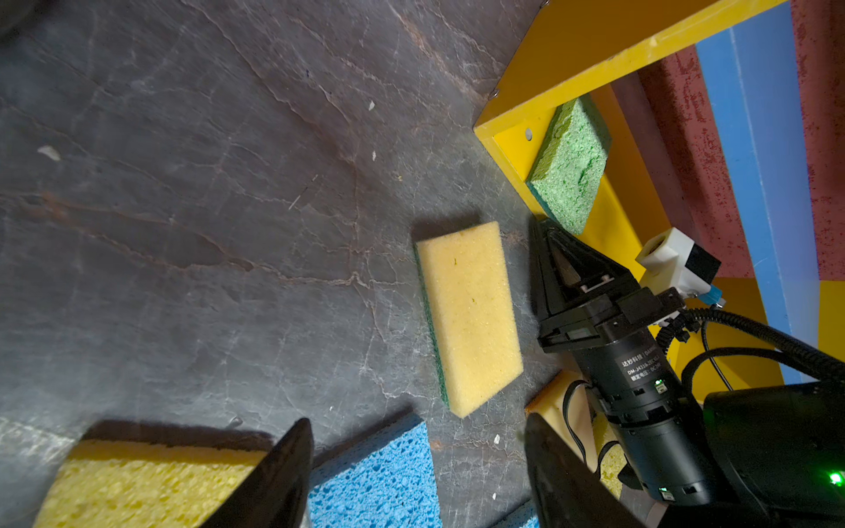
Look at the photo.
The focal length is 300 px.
Operator: If the blue sponge @ (374, 486) started tipping sideways toward the green sponge @ (564, 178), which side of the blue sponge @ (374, 486), left or right as the camera sees it, would need a brace?
Robot: right
Operator: Would the camera flash's light be stronger by the time it reached the blue sponge @ (374, 486) than at the green sponge @ (564, 178)?
Robot: yes
Operator: Moving straight at a fixed speed, which of the blue sponge @ (374, 486) or the green sponge @ (564, 178) would take the camera fewer seconds to touch?
Robot: the blue sponge
Operator: Suppose the image were accidentally flipped horizontally. Would the blue sponge @ (374, 486) then show up to the left or right of the green sponge @ (564, 178)?
Robot: right
Operator: If pixels are streamed from the bottom row upward, does the green sponge @ (564, 178) arrive before the blue sponge @ (374, 486)?
Robot: no
